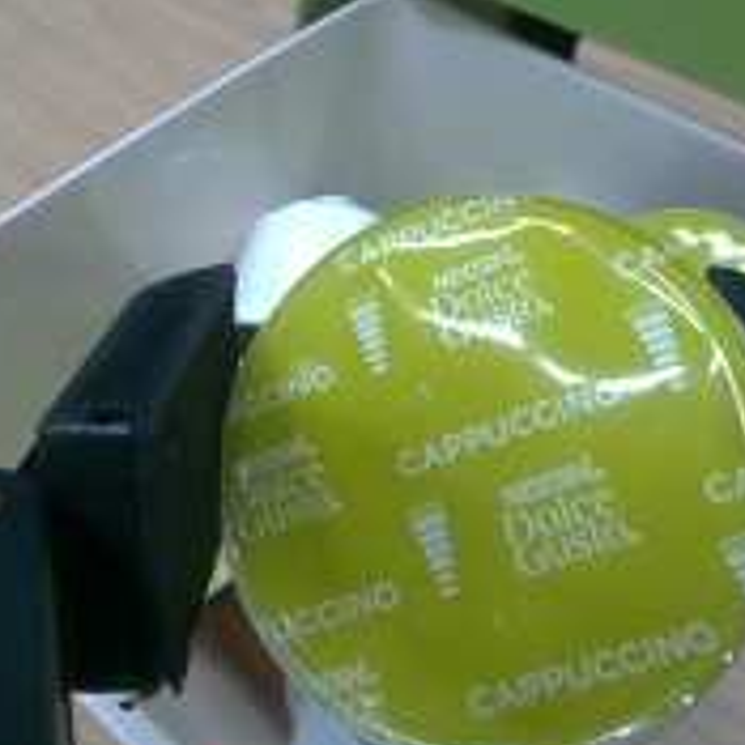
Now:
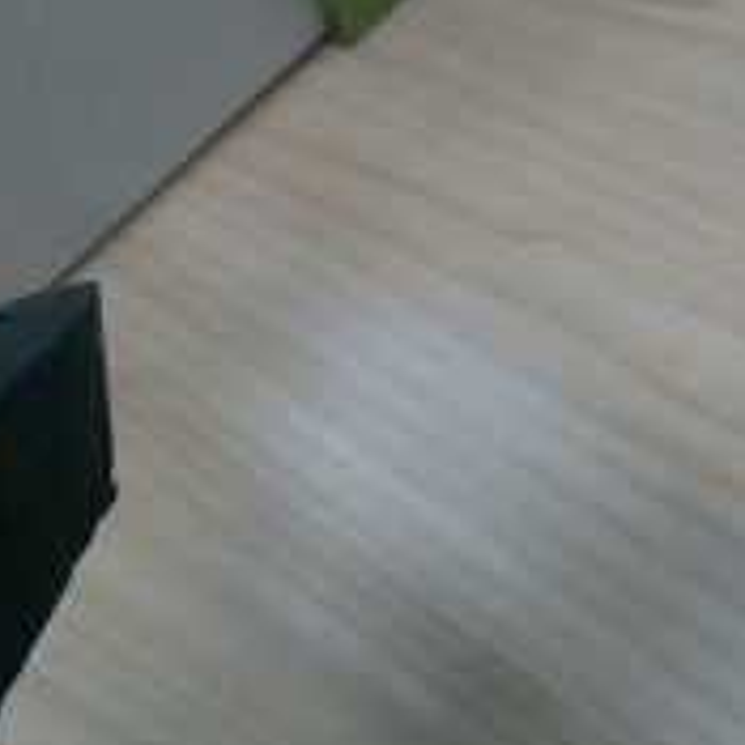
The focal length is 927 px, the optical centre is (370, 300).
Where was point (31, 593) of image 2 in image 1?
on the gripper
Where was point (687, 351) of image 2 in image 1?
out of view
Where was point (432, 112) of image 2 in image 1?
out of view
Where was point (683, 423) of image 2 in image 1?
out of view
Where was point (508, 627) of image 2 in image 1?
out of view
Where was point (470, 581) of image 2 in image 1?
out of view
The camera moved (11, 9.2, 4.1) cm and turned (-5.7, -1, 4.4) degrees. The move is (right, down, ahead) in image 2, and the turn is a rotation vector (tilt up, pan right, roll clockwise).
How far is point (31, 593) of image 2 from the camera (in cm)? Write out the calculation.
Same point in image 1: it moves with the camera, so can't triangulate
Depth by eye ≈ 7.6 cm
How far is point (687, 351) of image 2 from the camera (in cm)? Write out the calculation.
Same point in image 1: out of view, so can't triangulate
Depth by eye ≈ 17.2 cm
